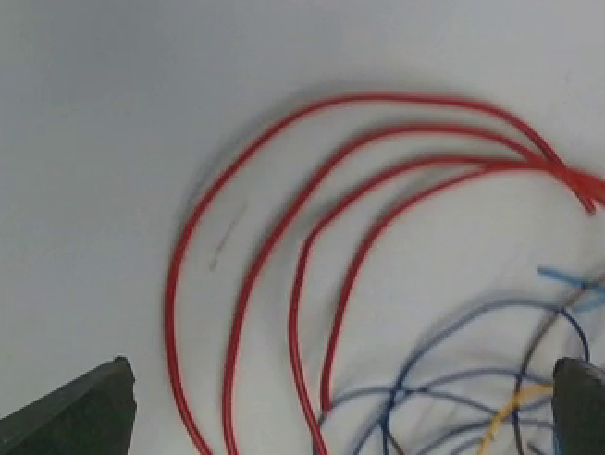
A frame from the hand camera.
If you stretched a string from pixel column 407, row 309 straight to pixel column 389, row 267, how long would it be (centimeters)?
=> 1.8 centimeters
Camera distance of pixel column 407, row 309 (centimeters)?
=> 26.1 centimeters
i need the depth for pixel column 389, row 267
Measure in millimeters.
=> 257 millimeters
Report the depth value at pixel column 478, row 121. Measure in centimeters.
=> 26.0 centimeters
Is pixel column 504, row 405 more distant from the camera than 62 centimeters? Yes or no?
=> no
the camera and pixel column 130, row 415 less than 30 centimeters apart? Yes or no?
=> yes
